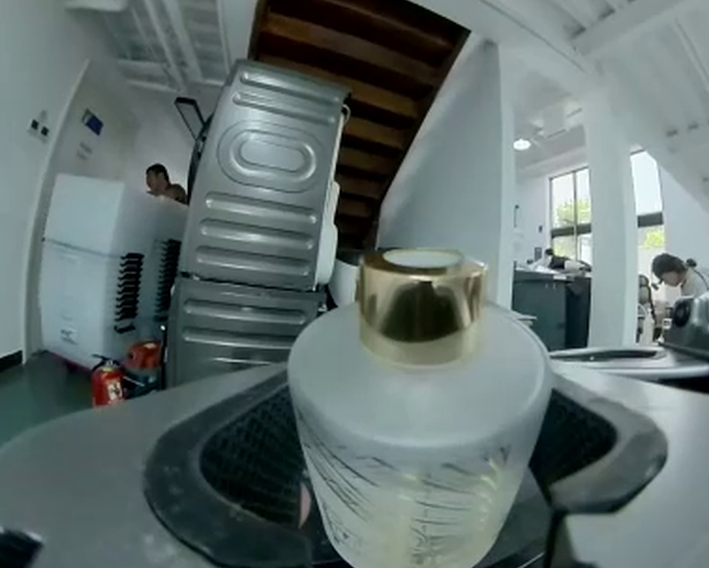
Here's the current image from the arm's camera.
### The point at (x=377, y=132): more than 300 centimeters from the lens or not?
No.

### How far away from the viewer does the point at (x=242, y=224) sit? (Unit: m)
It's 0.935 meters away.

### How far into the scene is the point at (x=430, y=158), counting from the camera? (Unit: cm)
Approximately 185.1 centimeters.

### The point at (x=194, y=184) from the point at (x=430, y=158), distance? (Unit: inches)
It comes to 62.0 inches.

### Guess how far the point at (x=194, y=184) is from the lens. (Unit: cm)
Around 87.9 centimeters.

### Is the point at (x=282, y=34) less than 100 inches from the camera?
Yes.

